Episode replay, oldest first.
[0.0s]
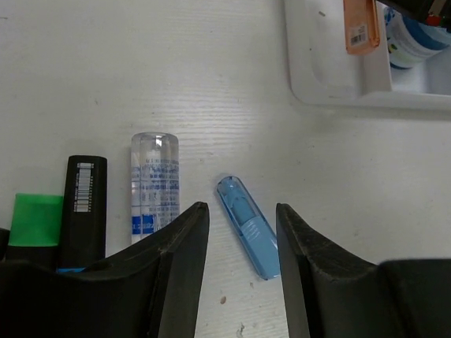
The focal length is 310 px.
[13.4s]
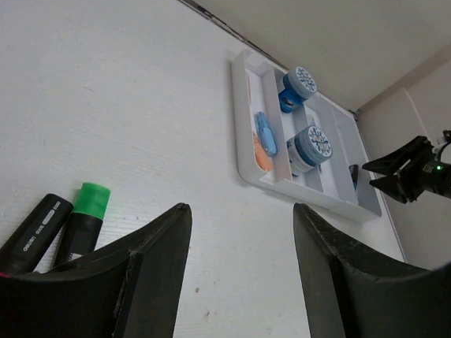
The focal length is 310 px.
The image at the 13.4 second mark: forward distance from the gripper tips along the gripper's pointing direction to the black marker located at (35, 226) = 1.6 inches
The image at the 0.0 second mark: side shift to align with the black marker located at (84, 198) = left: 4.1 inches
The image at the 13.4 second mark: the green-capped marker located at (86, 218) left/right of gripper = left
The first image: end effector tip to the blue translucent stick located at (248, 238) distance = 3.5 inches
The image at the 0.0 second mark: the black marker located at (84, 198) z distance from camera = 7.9 inches
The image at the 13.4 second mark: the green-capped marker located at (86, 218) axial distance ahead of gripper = 2.3 inches
